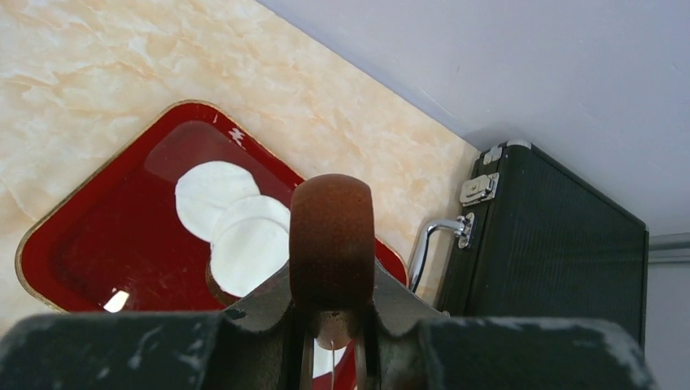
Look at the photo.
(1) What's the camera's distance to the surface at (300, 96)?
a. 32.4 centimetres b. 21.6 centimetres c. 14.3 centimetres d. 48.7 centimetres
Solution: a
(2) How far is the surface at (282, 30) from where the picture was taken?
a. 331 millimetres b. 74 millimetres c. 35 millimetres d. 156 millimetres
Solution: a
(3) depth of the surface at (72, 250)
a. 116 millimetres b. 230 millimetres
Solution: b
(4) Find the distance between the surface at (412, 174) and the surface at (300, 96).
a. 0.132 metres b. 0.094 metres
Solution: a
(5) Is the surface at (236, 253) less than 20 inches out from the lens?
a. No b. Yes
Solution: b
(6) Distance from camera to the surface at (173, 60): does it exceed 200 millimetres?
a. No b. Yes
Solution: b
